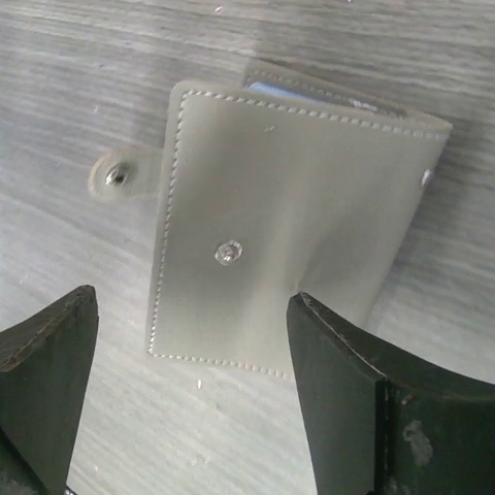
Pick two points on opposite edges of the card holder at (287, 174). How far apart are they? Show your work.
Real span ≈ 11.0 cm
Edges: (196, 361), (298, 74)
Apparent span = √((298 − 196)² + (361 − 74)²) = 305 px
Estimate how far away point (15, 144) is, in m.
0.25
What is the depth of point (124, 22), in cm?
18.8
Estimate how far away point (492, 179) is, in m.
0.13
